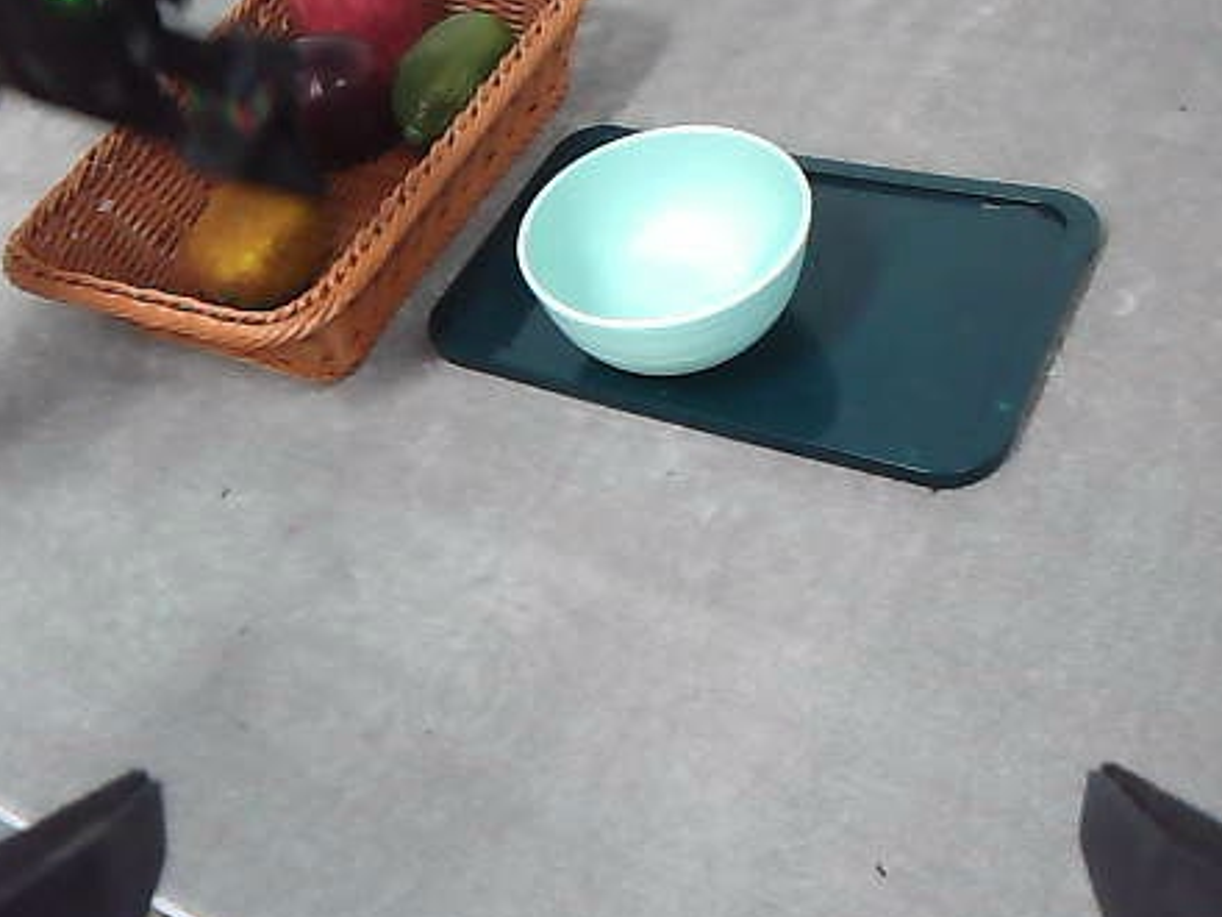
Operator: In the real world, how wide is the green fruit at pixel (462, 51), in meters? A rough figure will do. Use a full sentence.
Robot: Edge to edge, the green fruit at pixel (462, 51) spans 0.04 meters.
